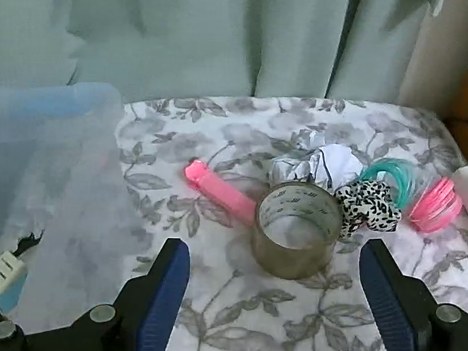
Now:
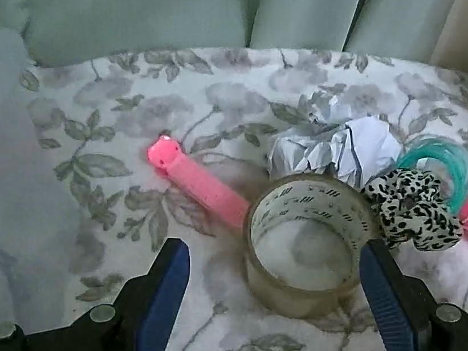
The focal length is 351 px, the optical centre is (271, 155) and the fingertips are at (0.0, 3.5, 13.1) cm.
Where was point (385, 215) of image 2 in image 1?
[345, 205]
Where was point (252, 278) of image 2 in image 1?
[258, 253]
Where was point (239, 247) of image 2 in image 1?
[249, 233]
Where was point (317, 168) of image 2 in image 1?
[301, 178]
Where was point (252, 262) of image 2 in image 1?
[258, 243]
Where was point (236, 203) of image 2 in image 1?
[247, 204]
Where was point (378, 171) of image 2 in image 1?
[346, 182]
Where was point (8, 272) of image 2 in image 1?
[81, 254]
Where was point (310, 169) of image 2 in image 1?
[297, 178]
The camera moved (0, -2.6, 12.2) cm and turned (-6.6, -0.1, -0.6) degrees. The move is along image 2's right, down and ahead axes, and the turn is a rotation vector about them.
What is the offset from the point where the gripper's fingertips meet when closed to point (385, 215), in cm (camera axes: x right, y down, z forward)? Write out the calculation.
Match in image 1: (345, 205)
Lens distortion: small
Without the rotation = (345, 205) rotated by (6.6, 0.1, 0.6) degrees = (345, 165)
Disparity in y = 165 - 215 = -50 px
Pixels from centre = 165 - 155 = 10 px
Depth = (focal length · move down - pixels from centre · move ahead) / disparity = (351 · (-2.6) - 10 · 12.2) / (-50) = (-912.6 - 122) / (-50) = -1034.6 / (-50) = 20.7 cm
Right of the camera ≈ 7.0 cm
Down from the camera ≈ 3.8 cm
From the fingertips = (right, down, depth) - fingertips = (7.0, 3.8, 20.7) - (0.0, 3.5, 13.1) = (7.0, 0.3, 7.6) cm
Between the fingers? no
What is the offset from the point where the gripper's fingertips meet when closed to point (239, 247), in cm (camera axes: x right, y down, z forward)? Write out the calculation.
Match in image 1: (249, 233)
Lens distortion: small
Without the rotation = (249, 233) rotated by (6.6, 0.1, 0.6) degrees = (249, 191)
Disparity in y = 191 - 247 = -56 px
Pixels from centre = 191 - 155 = 36 px
Depth = (focal length · move down - pixels from centre · move ahead) / disparity = (351 · (-2.6) - 36 · 12.2) / (-56) = (-912.6 - 439.2) / (-56) = -1351.8 / (-56) = 24.1 cm
Right of the camera ≈ -2.3 cm
Down from the camera ≈ 6.5 cm
From the fingertips = (right, down, depth) - fingertips = (-2.3, 6.5, 24.1) - (0.0, 3.5, 13.1) = (-2.3, 3.0, 11.0) cm
Between the fingers? no
